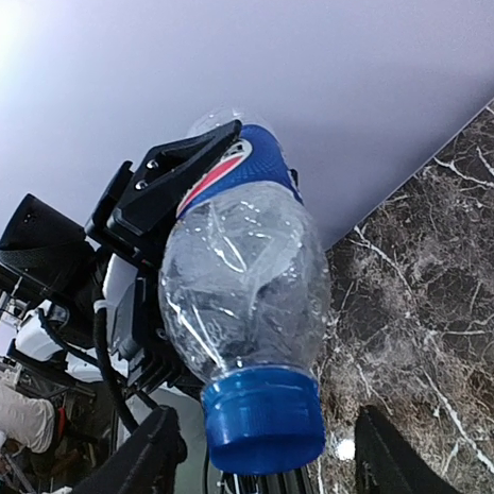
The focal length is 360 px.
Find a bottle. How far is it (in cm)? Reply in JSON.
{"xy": [245, 273], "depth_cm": 10.6}
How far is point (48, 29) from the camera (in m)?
0.35
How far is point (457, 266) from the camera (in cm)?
38.0
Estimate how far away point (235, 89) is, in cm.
44.9
